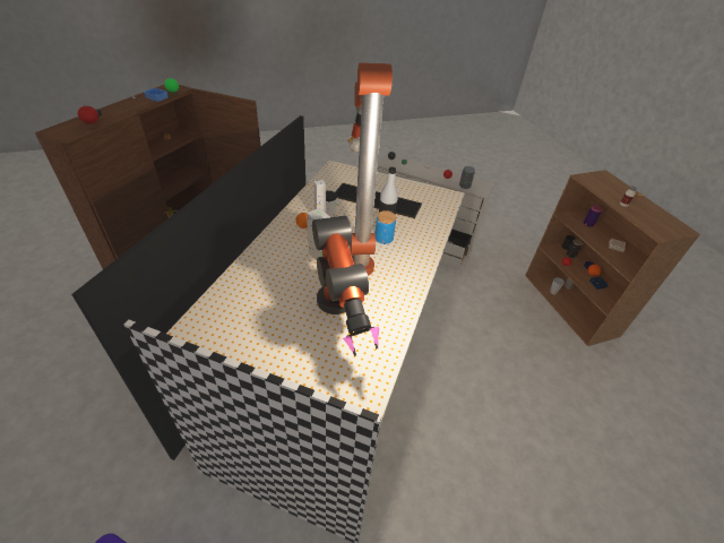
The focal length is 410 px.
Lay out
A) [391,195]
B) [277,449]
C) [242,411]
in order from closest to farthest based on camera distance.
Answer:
[242,411]
[277,449]
[391,195]

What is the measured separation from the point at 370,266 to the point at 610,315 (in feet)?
5.504

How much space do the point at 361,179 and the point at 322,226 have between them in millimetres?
214

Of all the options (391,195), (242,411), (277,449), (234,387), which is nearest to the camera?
(234,387)

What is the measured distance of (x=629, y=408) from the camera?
235.8 cm

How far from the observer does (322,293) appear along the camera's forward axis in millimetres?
1541

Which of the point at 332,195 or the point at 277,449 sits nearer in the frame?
the point at 277,449

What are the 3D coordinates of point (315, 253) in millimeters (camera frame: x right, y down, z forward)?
(-194, -73, 1710)

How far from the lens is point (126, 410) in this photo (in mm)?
2175

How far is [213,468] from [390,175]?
151.1cm

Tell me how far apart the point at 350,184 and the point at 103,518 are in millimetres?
1900

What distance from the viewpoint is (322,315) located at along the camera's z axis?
151.0 cm

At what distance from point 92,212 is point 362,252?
1.332 meters

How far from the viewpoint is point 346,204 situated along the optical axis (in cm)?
204.6

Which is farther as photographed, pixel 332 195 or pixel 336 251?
pixel 332 195

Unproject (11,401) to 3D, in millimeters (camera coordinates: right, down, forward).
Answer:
(-1843, 682, 2174)

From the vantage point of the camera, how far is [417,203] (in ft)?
6.760

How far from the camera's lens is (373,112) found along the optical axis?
124.8 cm

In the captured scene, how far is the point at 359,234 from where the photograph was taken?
155.4 centimetres

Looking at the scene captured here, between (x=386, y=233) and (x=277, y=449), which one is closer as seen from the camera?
(x=277, y=449)

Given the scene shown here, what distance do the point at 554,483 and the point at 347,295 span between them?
158.7 centimetres

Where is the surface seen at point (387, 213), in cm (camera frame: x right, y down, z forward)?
(11.0, -25.2, 178.9)

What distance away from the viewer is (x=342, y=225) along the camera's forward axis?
1.372m
